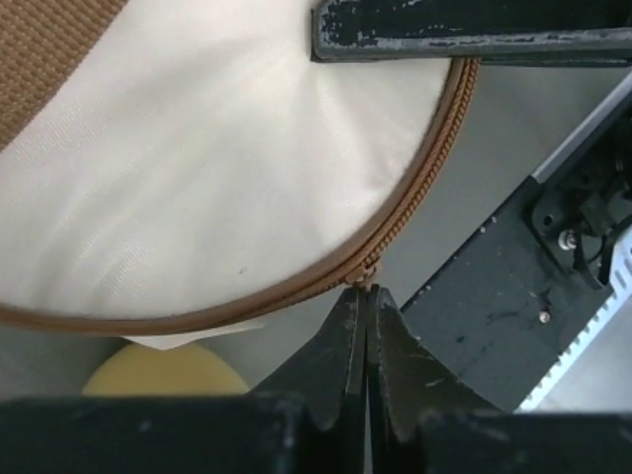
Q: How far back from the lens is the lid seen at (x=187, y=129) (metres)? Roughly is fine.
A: Approximately 0.13 m.
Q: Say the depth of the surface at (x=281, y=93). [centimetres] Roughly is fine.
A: Roughly 13 cm from the viewpoint.
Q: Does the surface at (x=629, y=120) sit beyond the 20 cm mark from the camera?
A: Yes.
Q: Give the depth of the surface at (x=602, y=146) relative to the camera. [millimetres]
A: Its depth is about 349 mm.
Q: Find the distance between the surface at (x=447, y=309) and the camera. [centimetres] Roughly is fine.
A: Maybe 34 cm.
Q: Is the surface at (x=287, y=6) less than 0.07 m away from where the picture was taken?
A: No.
